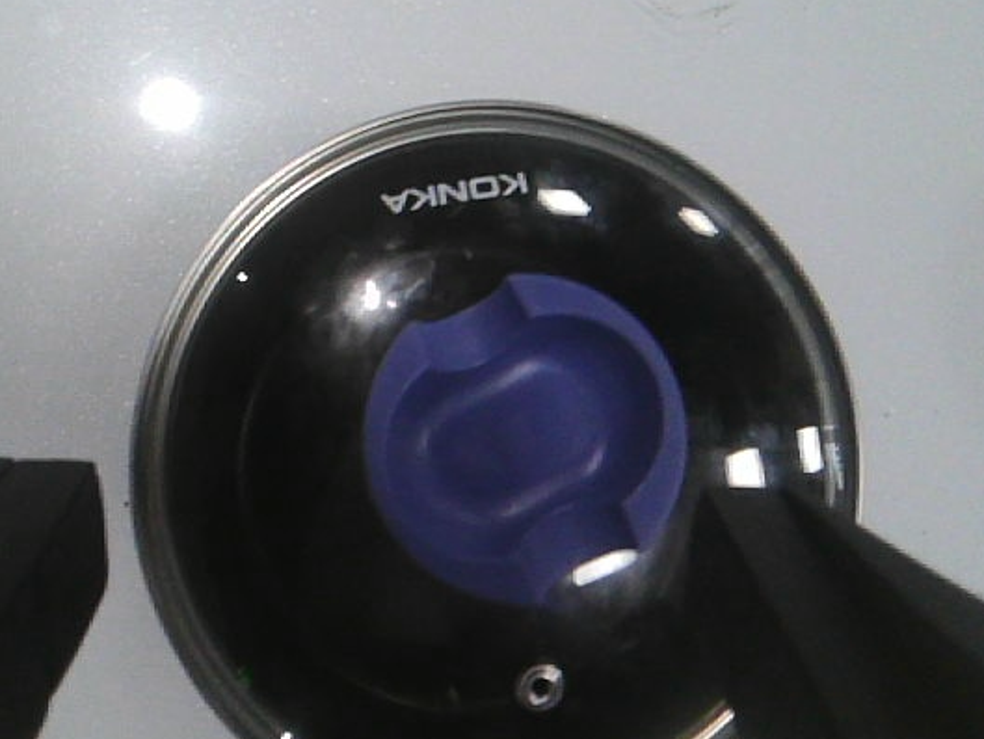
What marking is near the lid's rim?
White KONKA lettering
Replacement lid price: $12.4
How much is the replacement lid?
The replacement lid costs $12.4.
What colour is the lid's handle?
Purple-blue
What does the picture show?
A round glass pot lid with a purple-blue handle sits on a pale surface, with dark gripper fingers on either side.
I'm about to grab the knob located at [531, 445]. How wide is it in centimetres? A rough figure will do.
6 cm.
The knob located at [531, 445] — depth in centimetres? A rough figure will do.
17 cm.
